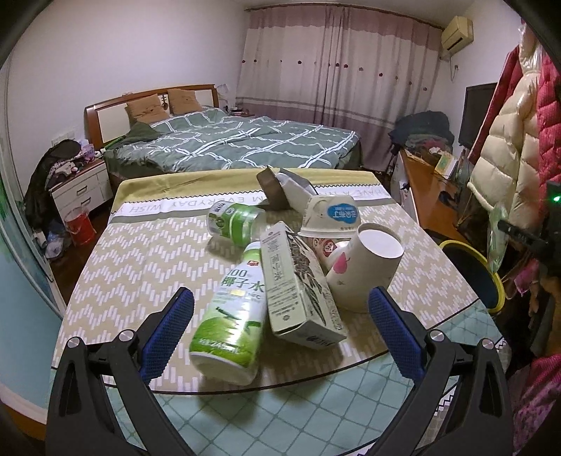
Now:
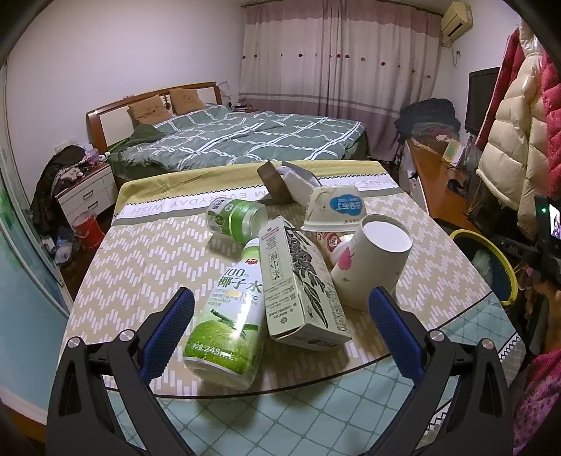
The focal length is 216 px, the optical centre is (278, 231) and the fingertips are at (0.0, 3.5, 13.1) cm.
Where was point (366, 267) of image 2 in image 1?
[360, 272]
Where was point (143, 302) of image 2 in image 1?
[143, 300]
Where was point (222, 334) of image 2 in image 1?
[228, 330]
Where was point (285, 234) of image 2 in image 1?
[286, 238]
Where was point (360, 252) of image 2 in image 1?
[355, 257]
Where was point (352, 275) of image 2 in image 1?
[347, 278]
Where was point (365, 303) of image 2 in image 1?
[364, 303]
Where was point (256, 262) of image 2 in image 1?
[257, 264]
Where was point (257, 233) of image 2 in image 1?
[257, 237]
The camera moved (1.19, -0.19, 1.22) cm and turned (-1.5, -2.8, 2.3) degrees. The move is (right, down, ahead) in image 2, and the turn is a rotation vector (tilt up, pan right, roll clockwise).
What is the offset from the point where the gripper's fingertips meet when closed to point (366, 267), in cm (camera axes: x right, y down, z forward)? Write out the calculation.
Match in image 1: (360, 272)
Lens distortion: small
With the camera's turn undone = (360, 272) rotated by (1.5, 2.8, -2.3) degrees = (373, 263)
Shift in x = 373 − 366 = 7 px, too small to triangulate
Estimated depth ≈ 17.6 cm
Right of the camera ≈ 7.7 cm
Down from the camera ≈ 3.2 cm
Offset = (right, down, depth) − fingertips = (7.7, 3.2, 17.6) − (0.0, 3.5, 13.1) = (7.7, -0.3, 4.5) cm
Would the fingertips close on that exact spot? no
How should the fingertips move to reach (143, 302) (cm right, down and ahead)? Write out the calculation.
Match in image 1: (143, 300)
Lens distortion: too large to triangulate
Estimated depth ≈ 20.3 cm
Right of the camera ≈ -15.5 cm
Down from the camera ≈ 8.2 cm
Offset = (right, down, depth) − fingertips = (-15.5, 8.2, 20.3) − (0.0, 3.5, 13.1) = (-15.5, 4.7, 7.2) cm
Would the fingertips close on that exact spot? no
